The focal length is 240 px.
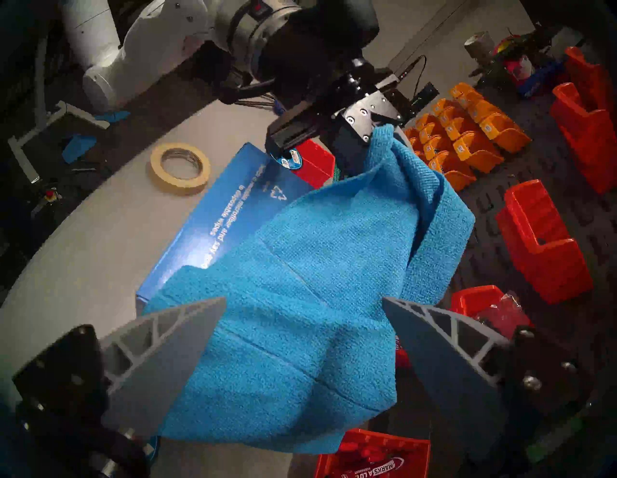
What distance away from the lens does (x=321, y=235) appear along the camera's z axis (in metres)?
0.166

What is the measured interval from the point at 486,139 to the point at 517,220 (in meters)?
0.376

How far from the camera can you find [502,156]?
46.2 cm

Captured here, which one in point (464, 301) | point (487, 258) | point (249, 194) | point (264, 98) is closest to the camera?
point (249, 194)

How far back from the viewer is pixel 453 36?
4.895 ft

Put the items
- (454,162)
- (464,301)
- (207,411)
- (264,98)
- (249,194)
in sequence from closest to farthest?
(207,411) → (249,194) → (464,301) → (454,162) → (264,98)

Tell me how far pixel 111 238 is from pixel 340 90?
0.378 metres

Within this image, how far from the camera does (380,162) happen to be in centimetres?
16.4

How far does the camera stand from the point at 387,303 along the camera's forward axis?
0.106m

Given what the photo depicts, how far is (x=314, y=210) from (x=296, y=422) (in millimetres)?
144

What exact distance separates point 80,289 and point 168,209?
189 millimetres

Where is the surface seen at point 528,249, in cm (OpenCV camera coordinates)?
(22.8, 1.4, 20.2)

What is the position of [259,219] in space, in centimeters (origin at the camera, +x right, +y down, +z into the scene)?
(-3.8, -1.5, 19.8)

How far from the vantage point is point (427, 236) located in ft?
0.539

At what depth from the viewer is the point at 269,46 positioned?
0.531 feet

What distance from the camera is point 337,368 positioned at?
136 mm

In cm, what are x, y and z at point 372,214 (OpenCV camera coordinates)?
(5.0, -1.6, 17.3)

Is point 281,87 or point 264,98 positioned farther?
point 264,98

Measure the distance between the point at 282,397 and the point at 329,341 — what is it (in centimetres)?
4.3

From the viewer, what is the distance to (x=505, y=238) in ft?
0.829

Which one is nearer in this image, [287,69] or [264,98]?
[287,69]

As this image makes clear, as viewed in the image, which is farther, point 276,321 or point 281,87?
point 281,87

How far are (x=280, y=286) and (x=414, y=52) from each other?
98.39 inches
